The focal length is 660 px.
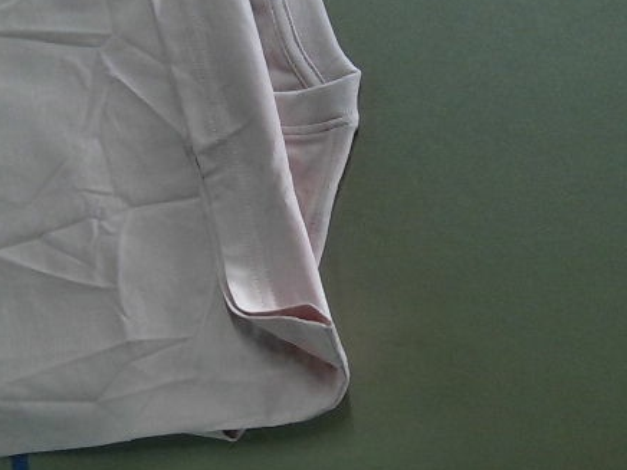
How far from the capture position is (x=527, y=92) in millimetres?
288

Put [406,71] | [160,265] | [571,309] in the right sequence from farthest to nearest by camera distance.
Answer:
[160,265]
[406,71]
[571,309]

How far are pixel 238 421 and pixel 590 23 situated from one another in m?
0.23

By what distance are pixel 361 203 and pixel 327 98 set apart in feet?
0.17

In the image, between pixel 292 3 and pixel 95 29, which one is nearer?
pixel 292 3

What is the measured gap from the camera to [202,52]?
0.32 meters

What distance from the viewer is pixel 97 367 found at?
32.6cm

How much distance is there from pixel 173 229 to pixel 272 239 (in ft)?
0.17

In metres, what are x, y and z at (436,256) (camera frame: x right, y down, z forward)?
(0.054, 0.010, 0.291)

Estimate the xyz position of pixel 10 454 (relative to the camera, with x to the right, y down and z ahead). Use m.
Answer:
(-0.155, 0.113, 0.335)

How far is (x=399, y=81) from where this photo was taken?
0.993ft

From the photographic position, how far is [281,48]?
1.041ft

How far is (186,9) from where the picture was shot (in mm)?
328

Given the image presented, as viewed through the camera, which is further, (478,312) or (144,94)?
(144,94)

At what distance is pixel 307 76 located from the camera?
1.025 ft

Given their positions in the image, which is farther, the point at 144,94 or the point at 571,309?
the point at 144,94

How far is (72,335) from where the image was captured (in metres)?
0.33

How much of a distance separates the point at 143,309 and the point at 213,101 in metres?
0.11

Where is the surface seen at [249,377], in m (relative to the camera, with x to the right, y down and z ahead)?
(-0.030, 0.067, 0.308)

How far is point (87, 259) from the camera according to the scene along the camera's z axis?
333mm

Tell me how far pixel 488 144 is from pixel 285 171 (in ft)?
0.29

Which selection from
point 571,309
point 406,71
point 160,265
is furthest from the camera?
point 160,265

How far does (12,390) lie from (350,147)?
0.693 ft
